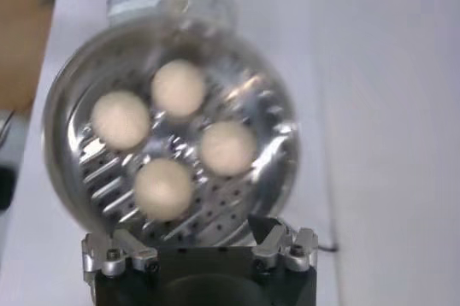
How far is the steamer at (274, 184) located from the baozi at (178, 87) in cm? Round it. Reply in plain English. Close to 18 cm.
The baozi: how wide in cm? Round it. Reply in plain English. Maybe 7 cm.
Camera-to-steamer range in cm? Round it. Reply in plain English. About 35 cm from the camera.
